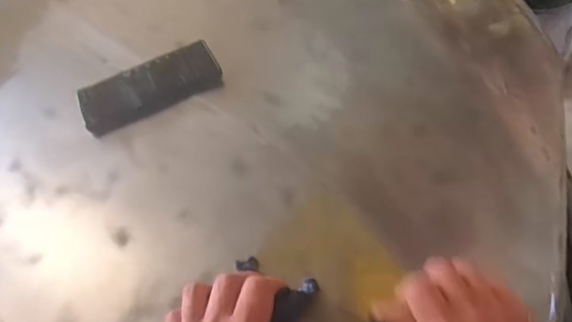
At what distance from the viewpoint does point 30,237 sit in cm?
53.0

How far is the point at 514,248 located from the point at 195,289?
285 millimetres

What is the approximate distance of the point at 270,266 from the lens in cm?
47.1

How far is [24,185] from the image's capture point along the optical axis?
1.891 ft

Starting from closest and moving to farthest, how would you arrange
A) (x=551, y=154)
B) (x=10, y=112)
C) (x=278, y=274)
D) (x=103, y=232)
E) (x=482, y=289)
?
(x=482, y=289), (x=278, y=274), (x=103, y=232), (x=551, y=154), (x=10, y=112)

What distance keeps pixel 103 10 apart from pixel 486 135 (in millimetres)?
569

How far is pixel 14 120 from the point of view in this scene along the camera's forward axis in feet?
2.132

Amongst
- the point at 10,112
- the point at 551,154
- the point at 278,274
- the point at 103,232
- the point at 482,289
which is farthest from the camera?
the point at 10,112

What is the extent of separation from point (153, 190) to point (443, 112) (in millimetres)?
324

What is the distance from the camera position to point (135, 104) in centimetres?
61.8

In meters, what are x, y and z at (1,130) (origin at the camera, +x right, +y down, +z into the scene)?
(-0.343, -0.037, 0.642)

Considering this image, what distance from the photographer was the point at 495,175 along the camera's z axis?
53.2cm

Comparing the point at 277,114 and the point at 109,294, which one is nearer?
the point at 109,294

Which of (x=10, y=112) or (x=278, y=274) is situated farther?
(x=10, y=112)

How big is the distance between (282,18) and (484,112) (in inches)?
11.44

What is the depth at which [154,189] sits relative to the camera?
54.1 centimetres

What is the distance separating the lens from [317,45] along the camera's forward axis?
66.3 centimetres

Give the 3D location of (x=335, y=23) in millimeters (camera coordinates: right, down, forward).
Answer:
(64, -178, 689)

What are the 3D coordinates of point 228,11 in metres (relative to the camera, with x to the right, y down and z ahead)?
(-0.081, -0.210, 0.747)

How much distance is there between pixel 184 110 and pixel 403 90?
0.251 metres

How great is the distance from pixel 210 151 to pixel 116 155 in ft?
0.364

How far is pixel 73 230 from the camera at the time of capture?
523mm
